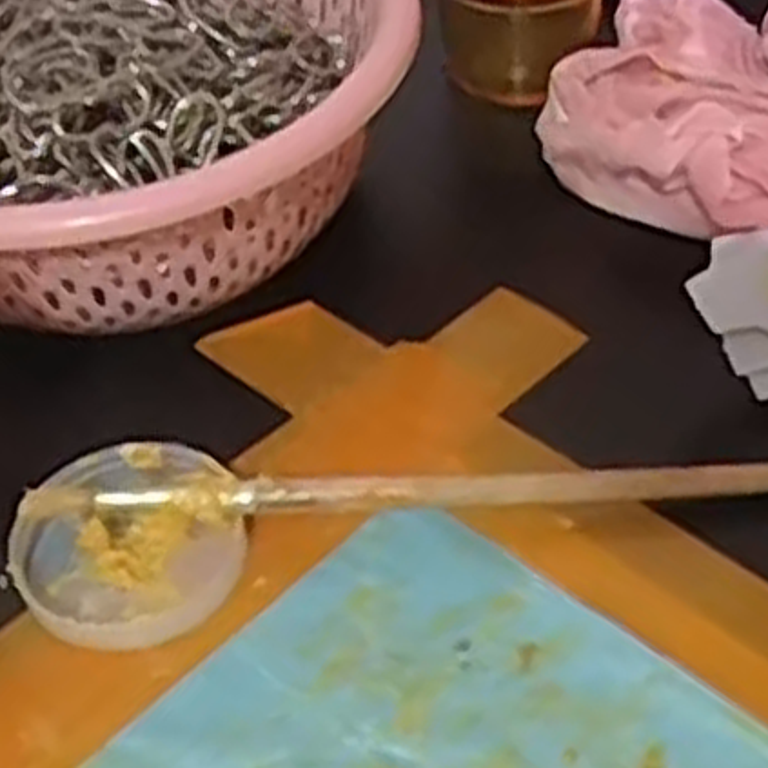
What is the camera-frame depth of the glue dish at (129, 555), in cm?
38.8
